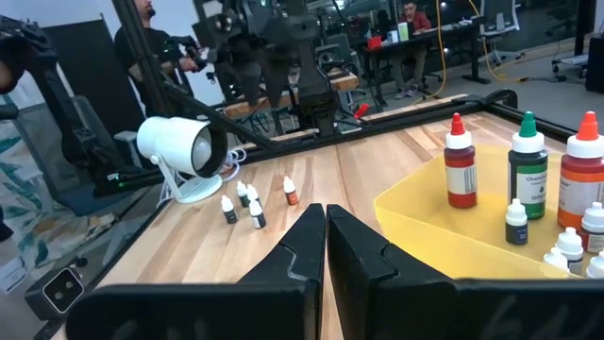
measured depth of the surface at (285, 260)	6.6 cm
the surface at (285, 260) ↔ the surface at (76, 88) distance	307.8 cm
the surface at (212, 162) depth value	61.8 cm
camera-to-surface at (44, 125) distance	216.2 cm
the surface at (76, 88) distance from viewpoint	246.6 cm
